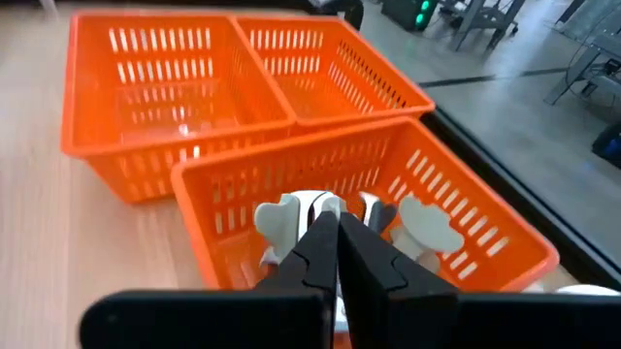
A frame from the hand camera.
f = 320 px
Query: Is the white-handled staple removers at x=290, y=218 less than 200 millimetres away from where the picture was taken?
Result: yes
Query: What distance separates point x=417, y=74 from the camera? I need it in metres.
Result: It's 2.393 metres away.
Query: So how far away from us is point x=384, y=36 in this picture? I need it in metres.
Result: Approximately 2.828 metres.
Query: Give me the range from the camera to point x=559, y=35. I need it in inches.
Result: About 156.3 inches from the camera.
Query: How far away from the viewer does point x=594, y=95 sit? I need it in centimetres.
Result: 275.9 centimetres, roughly.
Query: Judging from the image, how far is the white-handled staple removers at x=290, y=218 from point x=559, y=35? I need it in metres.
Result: Somewhere around 5.311 metres.
